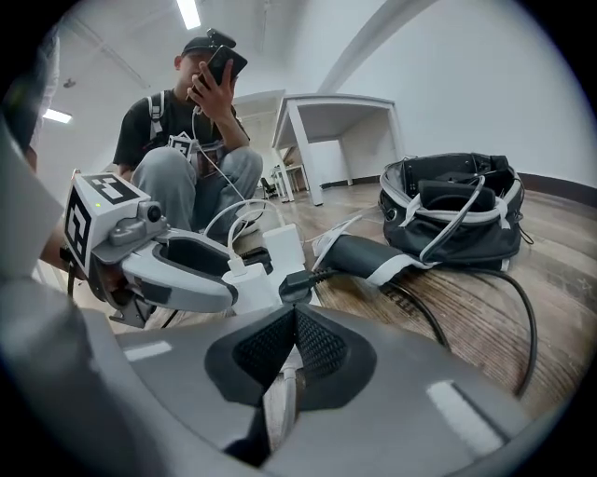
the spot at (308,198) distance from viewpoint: 5.3 ft.
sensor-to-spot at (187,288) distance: 0.3 ft.
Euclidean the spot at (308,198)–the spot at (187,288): 5.3 ft.
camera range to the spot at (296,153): 12.4 ft.
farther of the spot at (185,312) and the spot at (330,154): The spot at (330,154).
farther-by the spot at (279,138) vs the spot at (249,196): 2.5 ft.
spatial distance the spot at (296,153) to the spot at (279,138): 9.3 ft.
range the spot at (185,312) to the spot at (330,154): 8.7 ft.
